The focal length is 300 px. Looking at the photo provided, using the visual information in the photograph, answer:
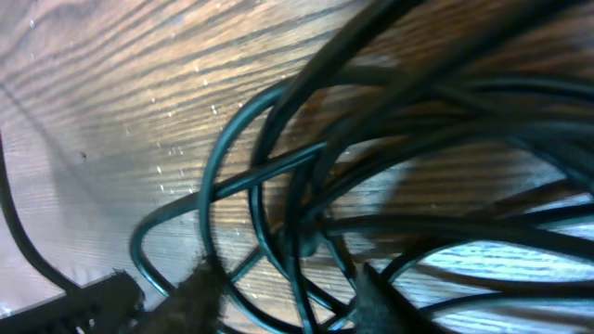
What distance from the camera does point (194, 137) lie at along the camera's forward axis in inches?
4.83

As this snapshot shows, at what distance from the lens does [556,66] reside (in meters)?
0.063

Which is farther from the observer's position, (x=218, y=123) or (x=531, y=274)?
(x=218, y=123)

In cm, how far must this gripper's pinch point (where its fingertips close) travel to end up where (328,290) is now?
3.9

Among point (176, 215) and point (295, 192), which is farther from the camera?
point (176, 215)

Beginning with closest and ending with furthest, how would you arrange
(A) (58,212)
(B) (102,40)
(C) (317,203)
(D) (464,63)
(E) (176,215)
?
(D) (464,63)
(C) (317,203)
(B) (102,40)
(E) (176,215)
(A) (58,212)

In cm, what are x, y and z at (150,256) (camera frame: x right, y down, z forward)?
(-9.1, 5.8, 19.0)

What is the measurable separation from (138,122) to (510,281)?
0.152 meters

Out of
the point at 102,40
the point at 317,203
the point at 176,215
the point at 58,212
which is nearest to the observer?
the point at 317,203

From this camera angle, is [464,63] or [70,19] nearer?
[464,63]

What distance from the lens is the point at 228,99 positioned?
0.106m

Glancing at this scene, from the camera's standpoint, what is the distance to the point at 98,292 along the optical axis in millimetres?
131

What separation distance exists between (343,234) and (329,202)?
0.67 inches

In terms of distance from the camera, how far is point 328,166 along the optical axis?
9.1 cm

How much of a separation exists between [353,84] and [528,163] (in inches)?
1.88

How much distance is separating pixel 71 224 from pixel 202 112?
0.629 ft

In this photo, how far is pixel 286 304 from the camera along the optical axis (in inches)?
5.79

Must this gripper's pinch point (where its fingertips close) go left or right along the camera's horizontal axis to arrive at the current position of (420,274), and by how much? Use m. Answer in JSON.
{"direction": "right", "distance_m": 0.043}

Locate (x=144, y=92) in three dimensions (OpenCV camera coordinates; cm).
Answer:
(-6.2, -3.0, 12.4)

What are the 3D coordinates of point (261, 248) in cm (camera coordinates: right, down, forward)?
(-1.5, 3.6, 13.3)

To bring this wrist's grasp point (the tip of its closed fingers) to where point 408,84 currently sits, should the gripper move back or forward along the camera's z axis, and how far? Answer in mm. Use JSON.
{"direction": "back", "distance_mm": 21}

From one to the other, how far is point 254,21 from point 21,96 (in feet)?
0.554

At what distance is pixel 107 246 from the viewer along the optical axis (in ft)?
0.711

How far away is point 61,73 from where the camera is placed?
0.145 meters

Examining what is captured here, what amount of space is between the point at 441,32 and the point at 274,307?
140 millimetres

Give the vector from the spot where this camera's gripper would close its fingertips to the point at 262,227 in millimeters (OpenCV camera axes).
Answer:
(-12, -11, 21)

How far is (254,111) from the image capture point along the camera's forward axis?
0.334 feet
